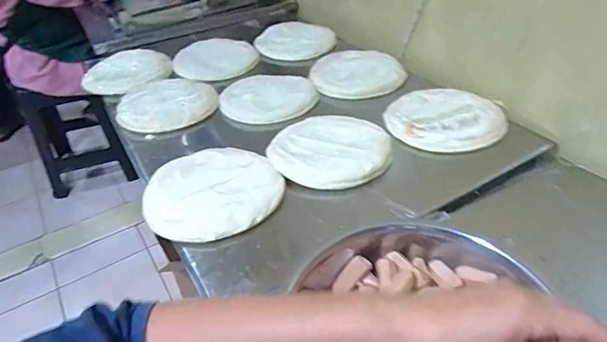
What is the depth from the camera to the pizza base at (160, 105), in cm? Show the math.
Edges: (115, 115), (218, 96)
Physical size across the view ~ 21.4 cm
Size in the image = sqrt((218 - 115)**2 + (115 - 96)**2) = 105 px
Focal length ~ 430 px
Depth = focal length * physical size / size in the image = 430 * 21.4 / 105 = 87.6 cm
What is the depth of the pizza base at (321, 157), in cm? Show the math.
Edges: (265, 153), (392, 153)
Physical size across the view ~ 20.6 cm
Size in the image = 392 - 265 = 127 px
Depth = focal length * physical size / size in the image = 430 * 20.6 / 127 = 69.7 cm
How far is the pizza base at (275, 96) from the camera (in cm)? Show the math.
Edges: (218, 99), (318, 99)
Physical size across the view ~ 20.5 cm
Size in the image = 318 - 218 = 100 px
Depth = focal length * physical size / size in the image = 430 * 20.5 / 100 = 88.2 cm
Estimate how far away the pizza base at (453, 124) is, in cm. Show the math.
Edges: (382, 117), (508, 124)
Physical size across the view ~ 22.5 cm
Size in the image = sqrt((508 - 382)**2 + (124 - 117)**2) = 126 px
Depth = focal length * physical size / size in the image = 430 * 22.5 / 126 = 76.8 cm
